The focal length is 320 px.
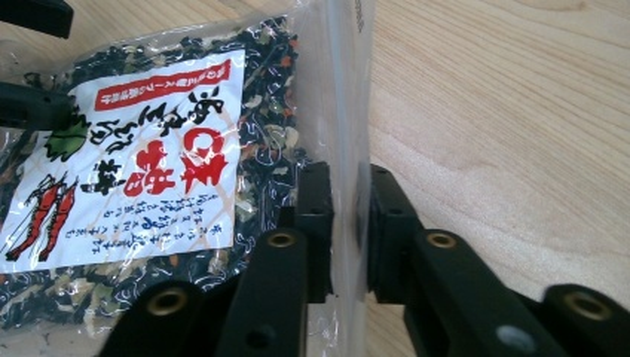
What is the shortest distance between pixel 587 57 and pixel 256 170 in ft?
0.507

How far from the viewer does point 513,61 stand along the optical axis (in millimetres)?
149

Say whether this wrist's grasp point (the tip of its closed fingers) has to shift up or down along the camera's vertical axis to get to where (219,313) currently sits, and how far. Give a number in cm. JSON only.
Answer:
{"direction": "down", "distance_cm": 2.0}

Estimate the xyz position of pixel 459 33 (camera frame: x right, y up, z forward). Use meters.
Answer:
(0.073, 0.072, 0.160)

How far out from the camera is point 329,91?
160 millimetres

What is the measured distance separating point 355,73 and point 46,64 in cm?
20.9

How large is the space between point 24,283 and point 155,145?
7.9 cm

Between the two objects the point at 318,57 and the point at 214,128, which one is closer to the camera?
the point at 214,128

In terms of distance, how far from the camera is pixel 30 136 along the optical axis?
170mm

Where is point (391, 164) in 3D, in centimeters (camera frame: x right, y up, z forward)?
(3.4, 0.6, 14.2)

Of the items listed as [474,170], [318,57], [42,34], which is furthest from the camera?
[42,34]

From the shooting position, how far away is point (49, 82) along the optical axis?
0.617 ft

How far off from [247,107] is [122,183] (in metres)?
0.065

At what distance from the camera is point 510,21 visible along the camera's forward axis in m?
0.157

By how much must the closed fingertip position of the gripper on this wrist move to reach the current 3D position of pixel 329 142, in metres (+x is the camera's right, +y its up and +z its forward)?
(-0.002, 0.023, 0.032)

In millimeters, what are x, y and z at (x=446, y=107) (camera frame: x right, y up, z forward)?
(60, 32, 147)

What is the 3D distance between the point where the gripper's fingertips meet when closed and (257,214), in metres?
0.030

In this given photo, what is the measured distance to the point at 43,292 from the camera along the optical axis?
0.133 m

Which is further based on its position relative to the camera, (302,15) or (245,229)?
(302,15)

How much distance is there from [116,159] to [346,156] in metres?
0.106

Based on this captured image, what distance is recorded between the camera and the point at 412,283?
74mm

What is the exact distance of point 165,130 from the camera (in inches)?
5.89

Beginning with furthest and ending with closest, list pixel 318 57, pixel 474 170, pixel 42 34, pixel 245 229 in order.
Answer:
pixel 42 34 > pixel 318 57 > pixel 474 170 > pixel 245 229

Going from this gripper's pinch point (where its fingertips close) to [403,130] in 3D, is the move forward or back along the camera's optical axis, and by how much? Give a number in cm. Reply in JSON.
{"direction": "forward", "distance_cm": 3.4}

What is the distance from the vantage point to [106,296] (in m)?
0.123

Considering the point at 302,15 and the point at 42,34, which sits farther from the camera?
the point at 42,34

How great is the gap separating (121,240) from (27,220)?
5.5 centimetres
